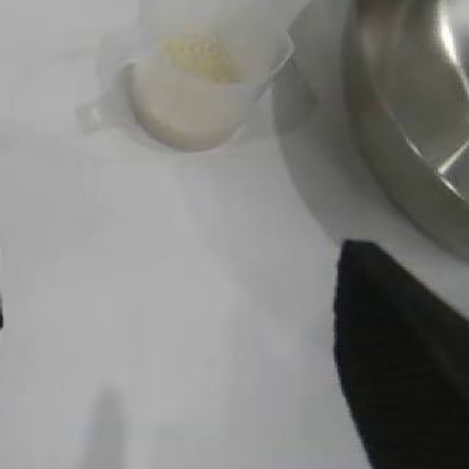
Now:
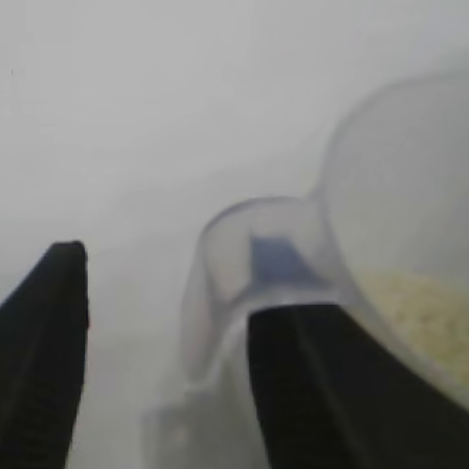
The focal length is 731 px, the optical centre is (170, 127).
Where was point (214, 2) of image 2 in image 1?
out of view
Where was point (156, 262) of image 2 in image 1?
[82, 16]
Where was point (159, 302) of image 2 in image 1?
[82, 35]
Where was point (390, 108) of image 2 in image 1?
out of view
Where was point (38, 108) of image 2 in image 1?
out of view
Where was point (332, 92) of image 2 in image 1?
out of view
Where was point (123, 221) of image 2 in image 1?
out of view
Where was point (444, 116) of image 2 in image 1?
out of view
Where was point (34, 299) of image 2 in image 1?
on the gripper
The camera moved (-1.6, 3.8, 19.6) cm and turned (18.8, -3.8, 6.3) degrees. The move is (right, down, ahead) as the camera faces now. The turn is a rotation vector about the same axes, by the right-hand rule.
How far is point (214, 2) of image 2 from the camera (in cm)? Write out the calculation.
In image 1: out of view, so can't triangulate
Estimated depth ≈ 29.4 cm
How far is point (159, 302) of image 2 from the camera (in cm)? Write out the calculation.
In image 1: (82, 35)
Lens distortion: small
Without the rotation = (82, 35) rotated by (-18.8, 3.8, -6.3) degrees = (134, 285)
Disparity in x = 134 − 159 = -25 px
Pixels from centre = 134 − 170 = -36 px
Depth = (focal length × move right − pixels from centre × move ahead) ÷ disparity = (731 × (-1.6) − (-36) × 19.6) ÷ (-25) = (-1169.6 − (-705.6)) ÷ (-25) = -464 ÷ (-25) = 18.6 cm
